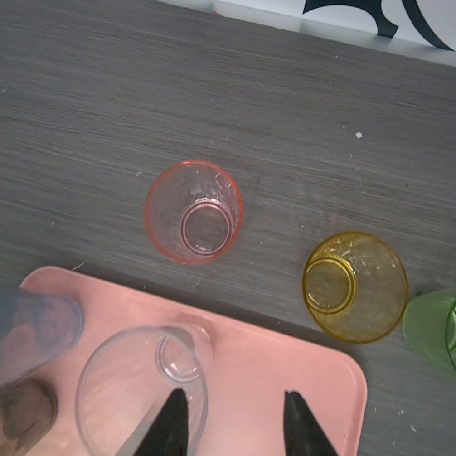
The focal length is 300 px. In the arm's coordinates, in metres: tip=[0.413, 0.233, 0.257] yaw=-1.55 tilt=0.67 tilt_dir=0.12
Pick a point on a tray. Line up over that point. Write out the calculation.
Tray: at (266, 362)
Spot straight below the gripper: (251, 327)
Offset right in the picture ≈ 0.015 m
Offset up in the picture ≈ -0.033 m
Picture right, in the arm's axes = (cos(yaw), sin(yaw)) = (cos(-1.55), sin(-1.55)) = (0.021, -1.000)
Picture up, in the arm's axes = (-sin(yaw), cos(yaw)) = (1.000, 0.021)
Move = offset right · picture right + offset up · picture up = 0.015 · (0.021, -1.000) + (-0.033) · (1.000, 0.021) = (-0.033, -0.016) m
Goal = tip + move = (0.413, 0.233) + (-0.033, -0.016) = (0.380, 0.217) m
Length of the move = √((-0.033)² + (-0.016)²) = 0.037 m
Lined up before moving (within 0.02 m)? 0.037 ≥ 0.02, so no
